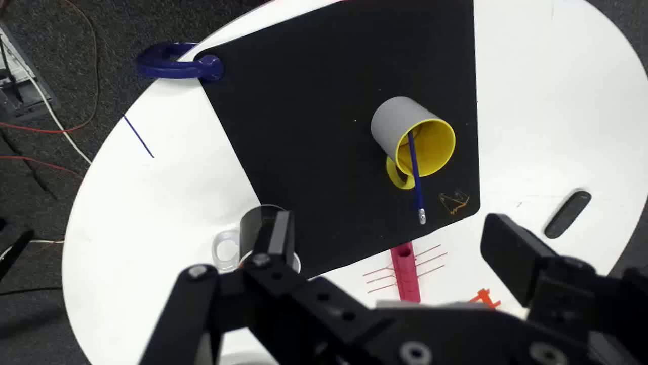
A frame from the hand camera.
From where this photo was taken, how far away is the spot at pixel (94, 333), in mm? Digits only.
607
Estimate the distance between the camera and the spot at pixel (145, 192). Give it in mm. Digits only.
495
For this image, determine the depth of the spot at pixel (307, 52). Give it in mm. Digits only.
444
